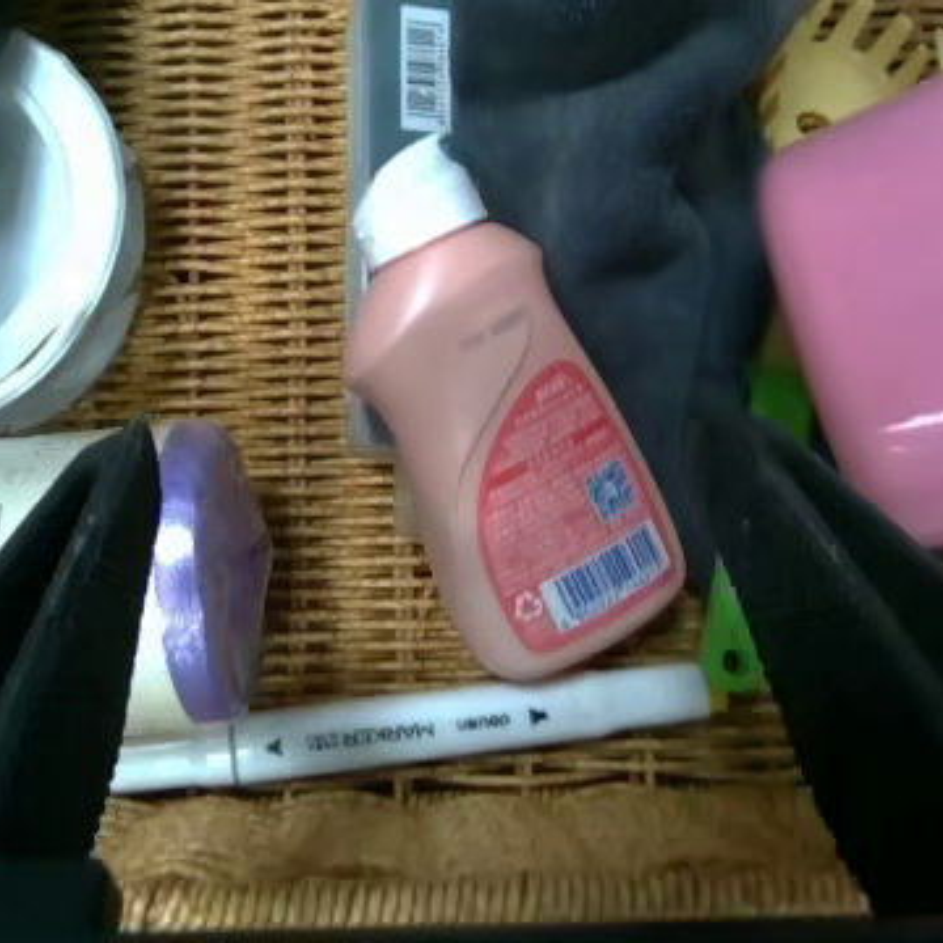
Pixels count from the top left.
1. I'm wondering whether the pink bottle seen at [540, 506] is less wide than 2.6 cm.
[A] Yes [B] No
B
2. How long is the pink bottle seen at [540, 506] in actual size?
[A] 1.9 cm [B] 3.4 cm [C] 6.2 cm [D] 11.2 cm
D
